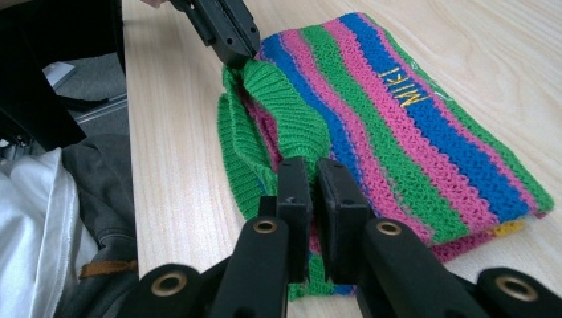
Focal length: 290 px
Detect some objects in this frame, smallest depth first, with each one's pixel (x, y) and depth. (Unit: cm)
white cloth: [45, 243]; 24.0 cm
dark gray trousers: [100, 167]; 32.8 cm

